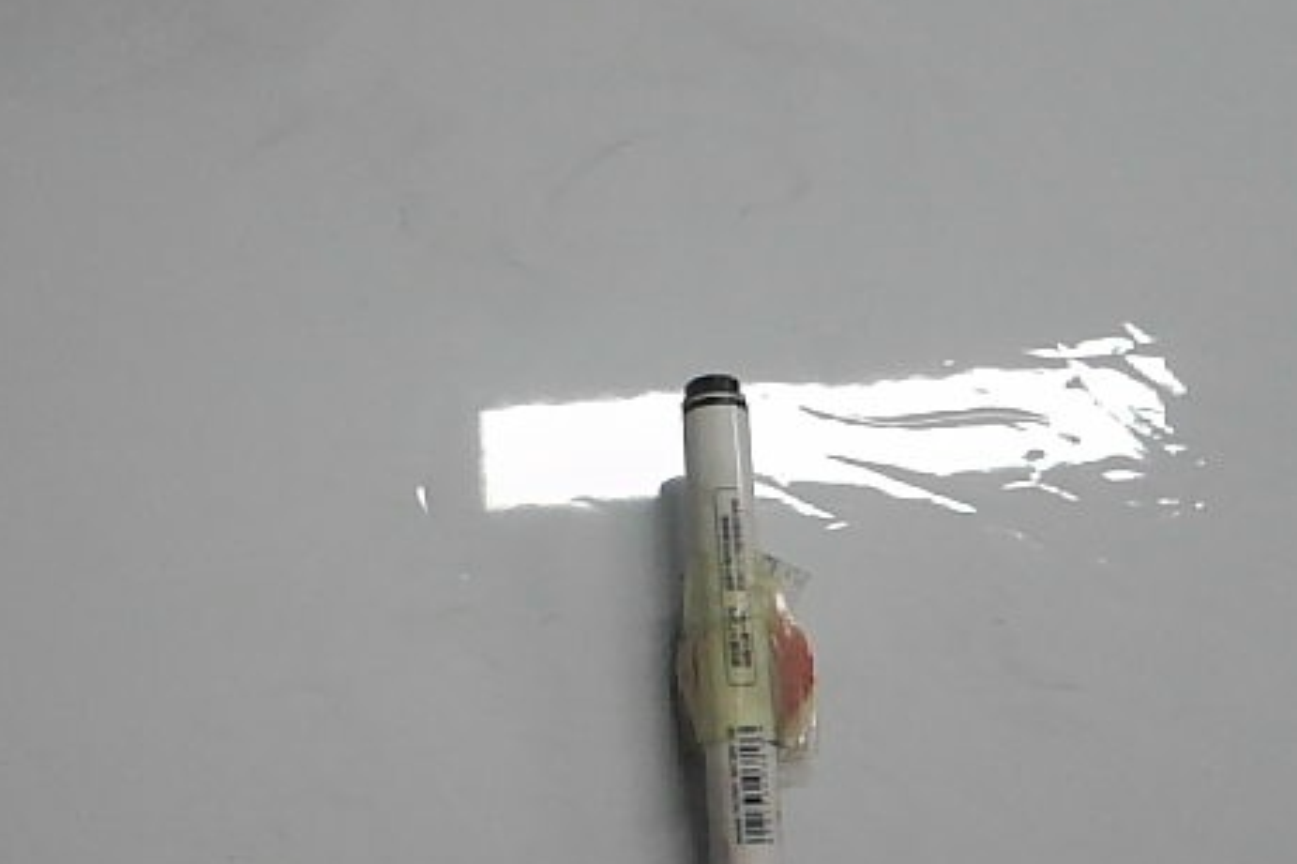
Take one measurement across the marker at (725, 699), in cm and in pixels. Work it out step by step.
True span ≈ 1.8 cm
Opposite edges: (686, 702), (770, 697)
Span in pixels = sqrt((770 - 686)^2 + (702 - 697)^2) = 84 px
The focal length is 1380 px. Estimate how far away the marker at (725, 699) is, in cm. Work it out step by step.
Depth = focal length * true span / span in pixels = 1380 * 1.8 / 84 = 29.6 cm
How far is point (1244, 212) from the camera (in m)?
0.374
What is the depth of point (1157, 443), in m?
0.347
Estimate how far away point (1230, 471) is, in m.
0.348
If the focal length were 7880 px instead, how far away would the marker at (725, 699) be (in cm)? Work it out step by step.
Depth = focal length * true span / span in pixels = 7880 * 1.8 / 84 = 168.9 cm
